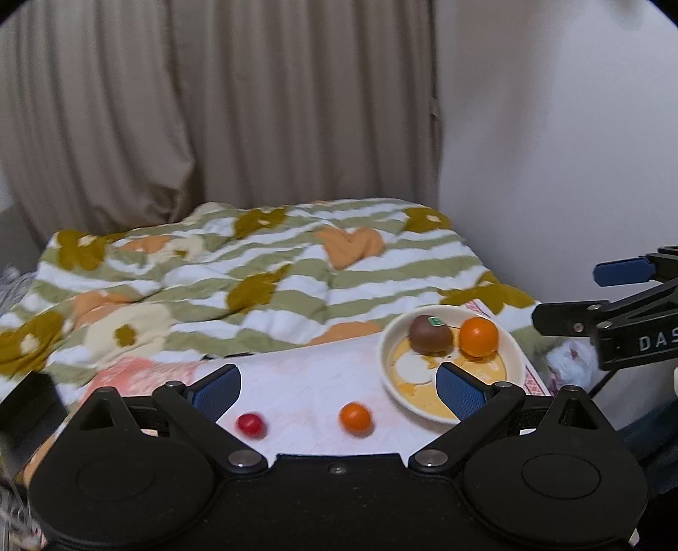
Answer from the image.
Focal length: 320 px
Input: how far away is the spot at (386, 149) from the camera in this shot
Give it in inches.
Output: 54.6in
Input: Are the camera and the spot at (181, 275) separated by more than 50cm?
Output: yes
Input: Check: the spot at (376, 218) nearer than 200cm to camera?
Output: yes
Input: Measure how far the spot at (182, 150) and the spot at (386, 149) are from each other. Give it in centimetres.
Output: 92.3cm
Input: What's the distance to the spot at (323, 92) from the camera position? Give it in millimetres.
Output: 1147mm
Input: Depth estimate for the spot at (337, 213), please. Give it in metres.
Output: 1.229m
